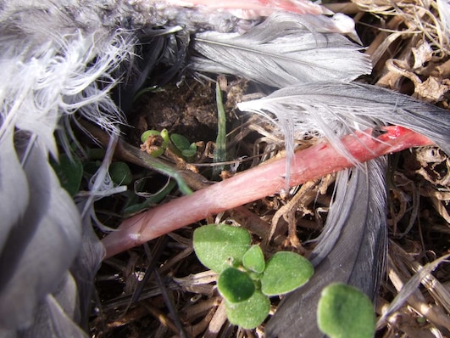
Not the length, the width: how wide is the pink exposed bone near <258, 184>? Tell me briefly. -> Approximately 0.5 cm.
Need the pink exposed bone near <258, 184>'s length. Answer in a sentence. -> My estimate is 5.9 cm.
